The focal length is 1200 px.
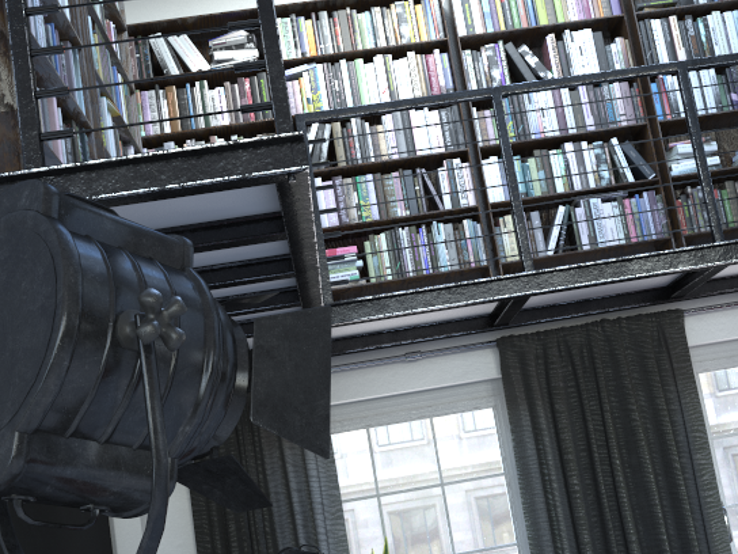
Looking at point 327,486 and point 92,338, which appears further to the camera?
point 327,486

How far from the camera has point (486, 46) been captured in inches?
233

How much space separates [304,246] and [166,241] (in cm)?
195

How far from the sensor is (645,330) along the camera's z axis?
5817mm

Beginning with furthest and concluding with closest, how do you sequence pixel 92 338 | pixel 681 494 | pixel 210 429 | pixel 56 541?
1. pixel 681 494
2. pixel 56 541
3. pixel 210 429
4. pixel 92 338

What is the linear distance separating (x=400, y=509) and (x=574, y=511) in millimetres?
851

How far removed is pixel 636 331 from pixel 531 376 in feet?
1.88

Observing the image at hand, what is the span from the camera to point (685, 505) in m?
5.61

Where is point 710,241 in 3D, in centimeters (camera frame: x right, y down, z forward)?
(171, -18, 597)

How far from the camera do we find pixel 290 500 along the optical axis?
5631 mm

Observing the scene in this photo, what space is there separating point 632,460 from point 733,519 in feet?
2.17

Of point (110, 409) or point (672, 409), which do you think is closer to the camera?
point (110, 409)

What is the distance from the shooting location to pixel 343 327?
555 cm

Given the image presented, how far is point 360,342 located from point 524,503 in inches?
43.2

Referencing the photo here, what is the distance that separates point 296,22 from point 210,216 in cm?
285

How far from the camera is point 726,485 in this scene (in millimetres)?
5920

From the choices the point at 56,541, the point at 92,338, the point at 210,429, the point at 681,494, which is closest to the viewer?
the point at 92,338

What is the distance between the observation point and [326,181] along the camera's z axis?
5.95 meters

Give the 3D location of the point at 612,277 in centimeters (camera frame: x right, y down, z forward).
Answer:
(103, 0, 503)

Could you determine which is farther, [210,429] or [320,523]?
[320,523]

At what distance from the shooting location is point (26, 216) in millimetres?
1434

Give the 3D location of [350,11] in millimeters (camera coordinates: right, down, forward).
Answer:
(-88, -1311, 5955)

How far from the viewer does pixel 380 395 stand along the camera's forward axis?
587 centimetres
